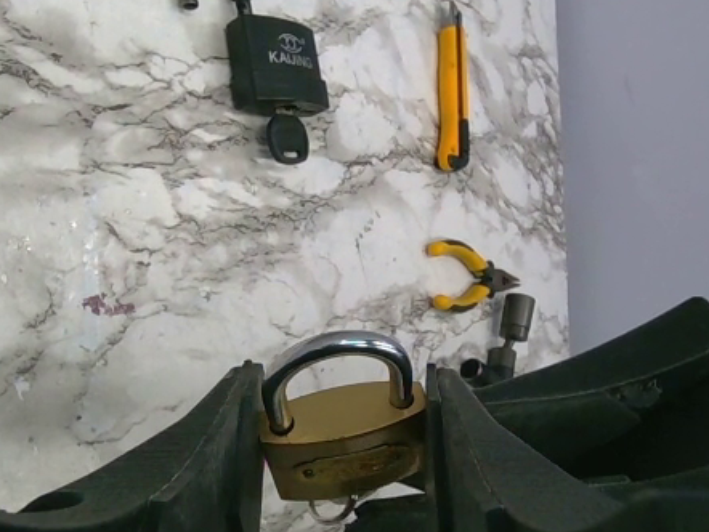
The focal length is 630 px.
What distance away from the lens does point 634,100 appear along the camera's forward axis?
731 millimetres

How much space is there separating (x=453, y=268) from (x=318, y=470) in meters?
0.411

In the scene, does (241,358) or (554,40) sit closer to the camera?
(241,358)

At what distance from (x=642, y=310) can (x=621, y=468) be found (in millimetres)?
576

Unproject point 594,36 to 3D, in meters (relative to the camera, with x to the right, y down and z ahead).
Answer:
(0.291, -0.278, 0.765)

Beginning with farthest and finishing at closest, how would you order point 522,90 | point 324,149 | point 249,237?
point 522,90 → point 324,149 → point 249,237

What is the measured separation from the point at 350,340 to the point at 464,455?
0.035 meters

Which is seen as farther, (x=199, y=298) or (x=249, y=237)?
(x=249, y=237)

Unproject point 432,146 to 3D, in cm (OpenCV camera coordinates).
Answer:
(6.4, -9.7, 52.0)

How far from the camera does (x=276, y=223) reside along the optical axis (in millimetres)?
377

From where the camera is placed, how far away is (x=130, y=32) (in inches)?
12.21

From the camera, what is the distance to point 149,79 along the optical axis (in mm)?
317

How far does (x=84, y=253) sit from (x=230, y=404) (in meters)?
0.197

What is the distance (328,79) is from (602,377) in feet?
0.986

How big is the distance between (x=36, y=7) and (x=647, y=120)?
650 millimetres

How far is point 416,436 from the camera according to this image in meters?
0.140

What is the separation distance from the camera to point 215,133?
34.6 centimetres

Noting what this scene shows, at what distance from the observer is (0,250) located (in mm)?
255

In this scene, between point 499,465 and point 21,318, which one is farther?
point 21,318

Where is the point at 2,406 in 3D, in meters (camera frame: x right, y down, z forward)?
(-0.140, 0.056, 0.250)

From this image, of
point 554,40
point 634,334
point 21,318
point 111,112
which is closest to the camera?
point 634,334

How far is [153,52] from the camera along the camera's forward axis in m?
0.320

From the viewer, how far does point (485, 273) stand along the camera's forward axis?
554 millimetres
